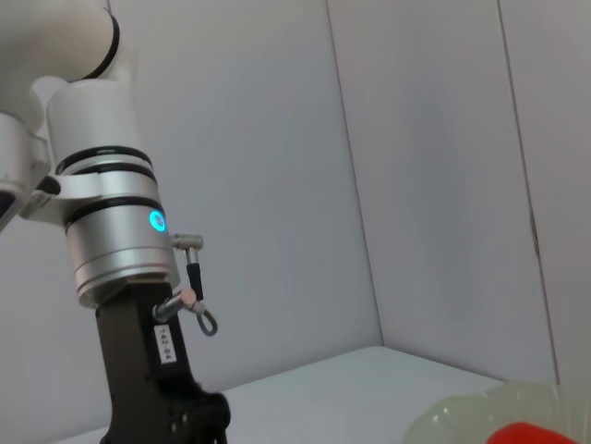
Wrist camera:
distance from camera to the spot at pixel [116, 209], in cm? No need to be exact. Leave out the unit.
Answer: 38
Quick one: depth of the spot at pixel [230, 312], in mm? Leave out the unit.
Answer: 885
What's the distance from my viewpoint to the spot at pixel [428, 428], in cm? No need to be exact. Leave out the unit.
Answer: 50
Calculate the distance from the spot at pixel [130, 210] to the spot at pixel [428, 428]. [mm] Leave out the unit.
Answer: 323
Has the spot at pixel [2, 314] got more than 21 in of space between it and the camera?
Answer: yes
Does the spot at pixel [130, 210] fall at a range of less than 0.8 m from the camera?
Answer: yes
